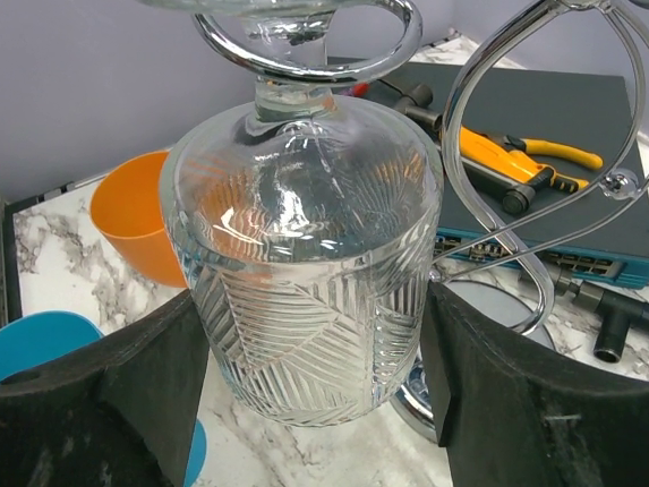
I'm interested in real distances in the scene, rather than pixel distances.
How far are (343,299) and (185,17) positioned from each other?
0.567 m

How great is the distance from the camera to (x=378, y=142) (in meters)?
0.100

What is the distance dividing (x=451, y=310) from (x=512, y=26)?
108mm

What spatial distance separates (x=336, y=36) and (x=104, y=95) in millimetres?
336

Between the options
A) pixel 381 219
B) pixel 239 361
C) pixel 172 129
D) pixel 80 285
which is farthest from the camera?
pixel 172 129

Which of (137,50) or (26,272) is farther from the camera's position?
(137,50)

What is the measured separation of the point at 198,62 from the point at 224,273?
576 millimetres

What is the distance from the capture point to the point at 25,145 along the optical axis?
0.571 meters

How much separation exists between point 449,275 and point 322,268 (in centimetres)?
36.0

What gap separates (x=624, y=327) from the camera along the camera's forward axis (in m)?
0.358

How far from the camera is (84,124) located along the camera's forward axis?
584 mm

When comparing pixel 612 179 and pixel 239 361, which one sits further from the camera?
pixel 612 179

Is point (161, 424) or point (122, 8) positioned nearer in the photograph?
point (161, 424)

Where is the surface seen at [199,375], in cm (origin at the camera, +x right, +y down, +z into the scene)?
(-3.4, 3.6, 12.3)

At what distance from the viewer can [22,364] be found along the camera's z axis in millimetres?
264

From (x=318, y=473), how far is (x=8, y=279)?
15.85 inches

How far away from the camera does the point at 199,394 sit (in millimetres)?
122

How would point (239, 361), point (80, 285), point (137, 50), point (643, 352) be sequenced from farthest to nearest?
point (137, 50), point (80, 285), point (643, 352), point (239, 361)

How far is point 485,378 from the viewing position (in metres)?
0.080

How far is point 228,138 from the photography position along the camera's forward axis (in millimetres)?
101

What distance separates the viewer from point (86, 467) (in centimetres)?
6.9

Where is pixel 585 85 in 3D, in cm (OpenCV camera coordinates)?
(31.7, -19.2, 52.1)

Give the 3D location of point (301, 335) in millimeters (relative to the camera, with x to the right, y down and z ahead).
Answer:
(-5, 22, 106)
